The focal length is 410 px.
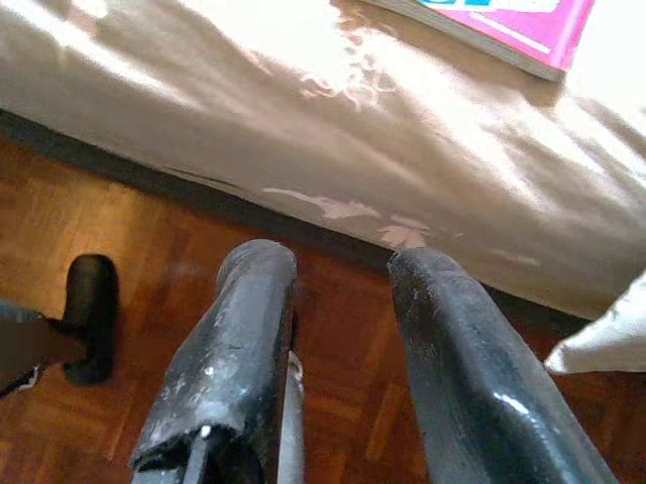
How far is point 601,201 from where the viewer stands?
0.258m

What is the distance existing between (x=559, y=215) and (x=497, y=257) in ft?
0.204

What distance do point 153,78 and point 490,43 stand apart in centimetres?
21.1

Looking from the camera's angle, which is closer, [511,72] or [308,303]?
[511,72]

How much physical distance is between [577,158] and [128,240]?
0.634 m

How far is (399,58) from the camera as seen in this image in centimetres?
23.6

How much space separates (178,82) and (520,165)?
22.8cm

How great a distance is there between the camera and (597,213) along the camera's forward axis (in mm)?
262

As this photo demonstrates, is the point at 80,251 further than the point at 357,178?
Yes

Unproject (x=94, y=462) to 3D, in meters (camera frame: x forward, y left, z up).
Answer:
(0.649, 0.363, -0.357)

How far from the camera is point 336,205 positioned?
329 millimetres

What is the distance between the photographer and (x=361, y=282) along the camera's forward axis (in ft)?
2.253

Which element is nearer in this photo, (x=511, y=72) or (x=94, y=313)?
(x=511, y=72)

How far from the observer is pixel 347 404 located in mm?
689

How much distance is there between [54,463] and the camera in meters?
0.649

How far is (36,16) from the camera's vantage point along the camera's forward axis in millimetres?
247

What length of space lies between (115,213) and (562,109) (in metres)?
0.647

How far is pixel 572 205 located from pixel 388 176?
123mm

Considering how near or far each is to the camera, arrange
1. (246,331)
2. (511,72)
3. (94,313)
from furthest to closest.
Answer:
(94,313)
(511,72)
(246,331)

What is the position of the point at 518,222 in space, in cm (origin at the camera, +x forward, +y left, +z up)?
(28.0, -14.0, 1.3)

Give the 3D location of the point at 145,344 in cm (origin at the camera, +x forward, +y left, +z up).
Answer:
(66.0, 28.5, -17.0)

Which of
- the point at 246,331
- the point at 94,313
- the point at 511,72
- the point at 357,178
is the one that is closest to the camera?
the point at 246,331

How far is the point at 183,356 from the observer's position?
0.061 meters
